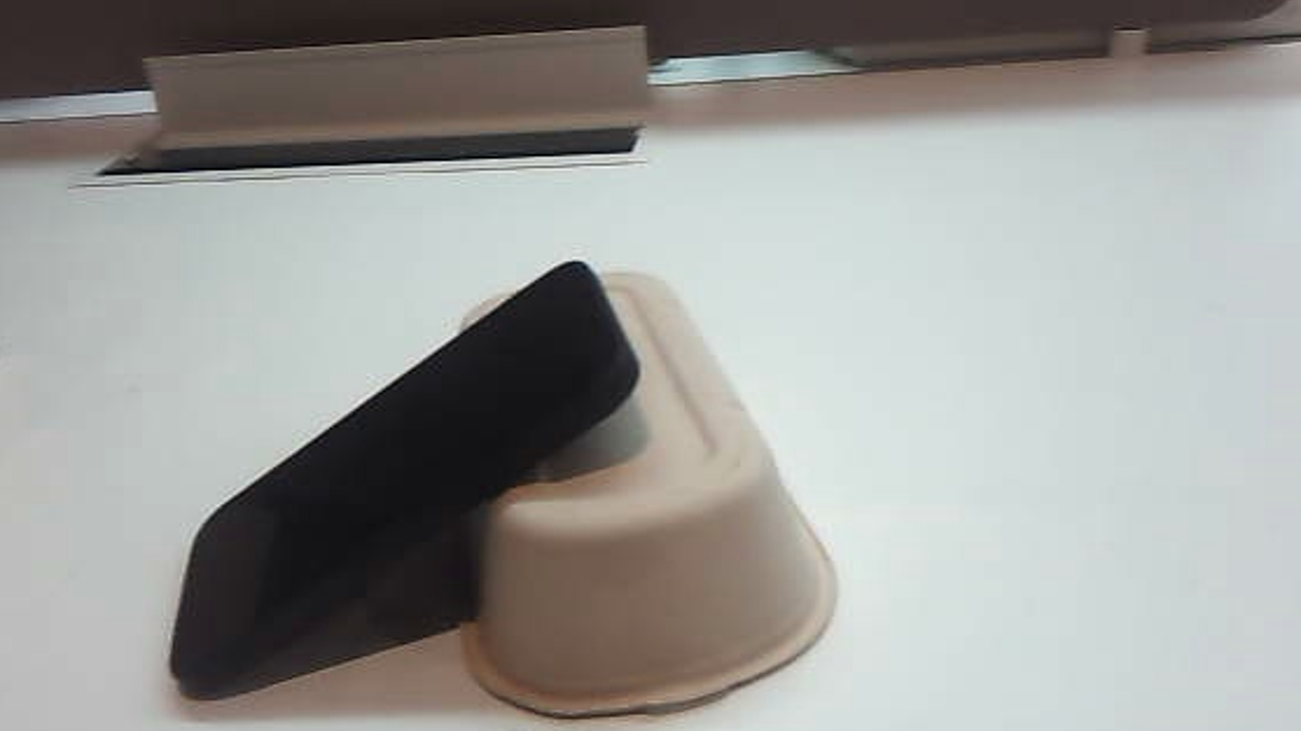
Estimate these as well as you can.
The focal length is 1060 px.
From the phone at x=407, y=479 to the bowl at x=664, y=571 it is 8 cm.
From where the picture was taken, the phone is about 31 cm away.
